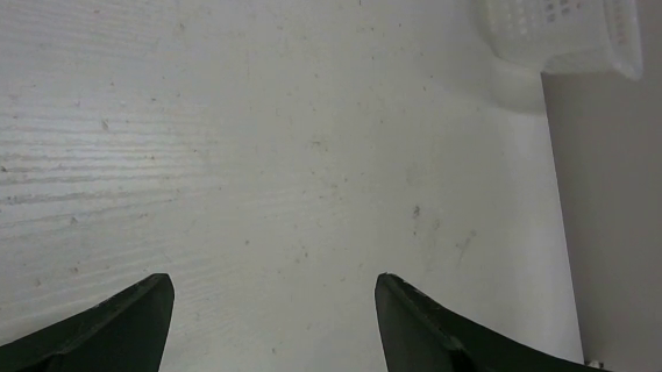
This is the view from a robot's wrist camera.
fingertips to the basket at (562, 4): 0.442 meters
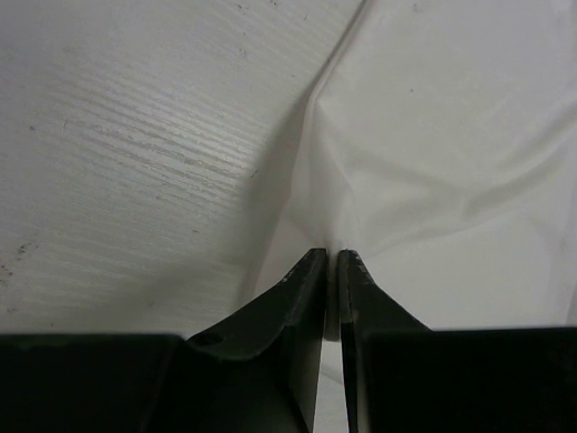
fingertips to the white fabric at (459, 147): 0.147 meters
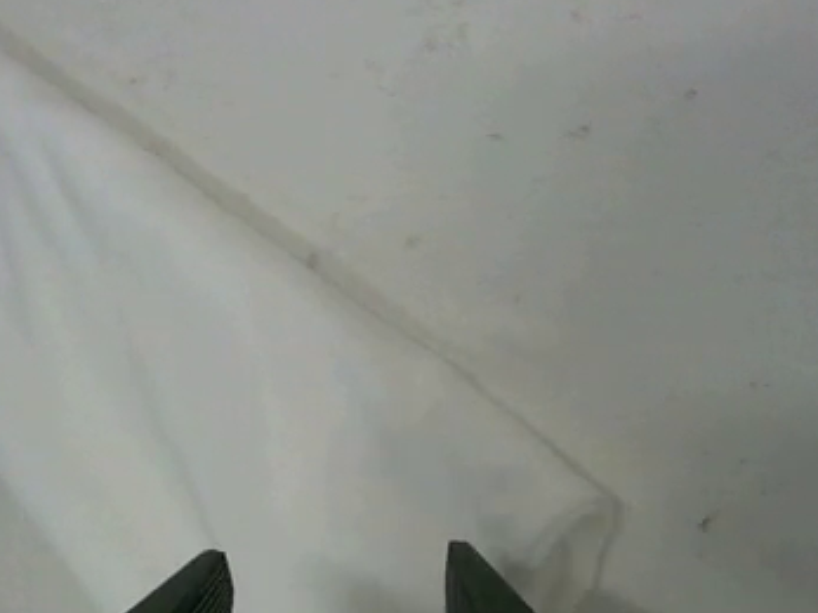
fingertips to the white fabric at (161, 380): 0.116 meters
